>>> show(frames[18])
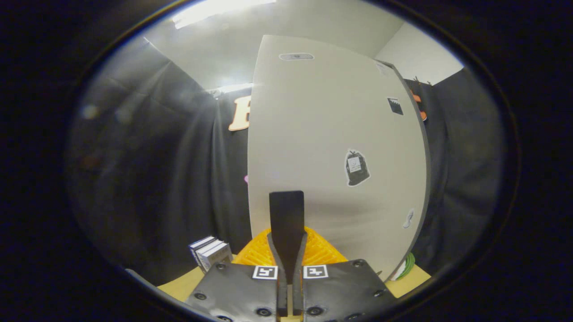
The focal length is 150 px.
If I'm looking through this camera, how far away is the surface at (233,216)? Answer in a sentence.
I'd estimate 798 millimetres.

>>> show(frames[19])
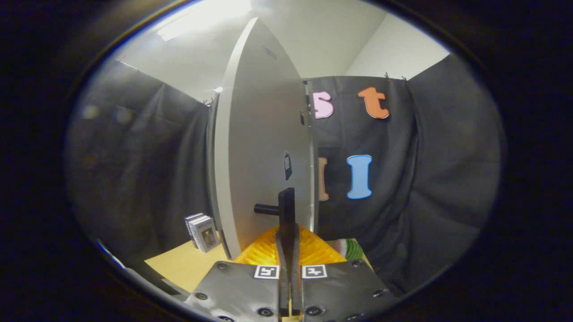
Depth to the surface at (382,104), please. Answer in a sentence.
Its depth is about 703 millimetres.

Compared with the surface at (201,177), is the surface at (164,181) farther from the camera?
No.

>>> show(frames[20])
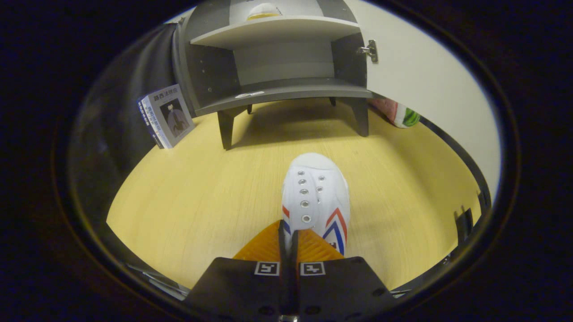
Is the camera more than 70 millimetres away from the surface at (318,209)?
Yes.

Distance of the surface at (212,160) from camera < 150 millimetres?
No.

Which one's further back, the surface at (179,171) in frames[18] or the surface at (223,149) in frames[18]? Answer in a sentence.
That would be the surface at (223,149) in frames[18].

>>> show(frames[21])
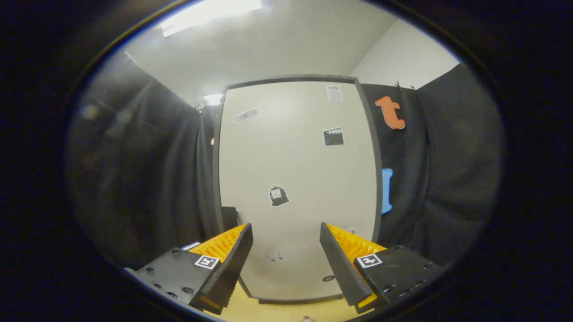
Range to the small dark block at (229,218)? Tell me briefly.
255 millimetres.

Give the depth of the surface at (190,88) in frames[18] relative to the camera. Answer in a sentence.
I'd say 646 millimetres.

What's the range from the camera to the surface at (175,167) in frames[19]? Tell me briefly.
Estimated at 808 millimetres.

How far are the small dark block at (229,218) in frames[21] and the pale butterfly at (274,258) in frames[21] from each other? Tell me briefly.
Close to 149 millimetres.

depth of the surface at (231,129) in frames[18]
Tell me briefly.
Approximately 861 millimetres.

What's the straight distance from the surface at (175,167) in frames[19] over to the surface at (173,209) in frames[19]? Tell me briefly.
~346 millimetres

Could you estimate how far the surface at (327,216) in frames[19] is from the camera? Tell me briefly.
Estimated at 857 millimetres.

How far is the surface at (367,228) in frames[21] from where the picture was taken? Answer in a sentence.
I'd say 268 millimetres.

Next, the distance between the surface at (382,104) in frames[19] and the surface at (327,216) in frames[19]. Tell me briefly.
Close to 882 millimetres.

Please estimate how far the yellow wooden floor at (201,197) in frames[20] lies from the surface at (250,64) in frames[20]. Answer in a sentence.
They're about 489 millimetres apart.

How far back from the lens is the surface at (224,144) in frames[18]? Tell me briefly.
Looks like 856 millimetres.

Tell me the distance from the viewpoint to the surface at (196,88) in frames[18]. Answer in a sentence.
It's about 695 millimetres away.

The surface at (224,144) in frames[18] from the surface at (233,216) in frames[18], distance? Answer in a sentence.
My estimate is 514 millimetres.

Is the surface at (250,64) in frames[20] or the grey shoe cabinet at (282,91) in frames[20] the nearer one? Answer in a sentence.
It's the grey shoe cabinet at (282,91) in frames[20].

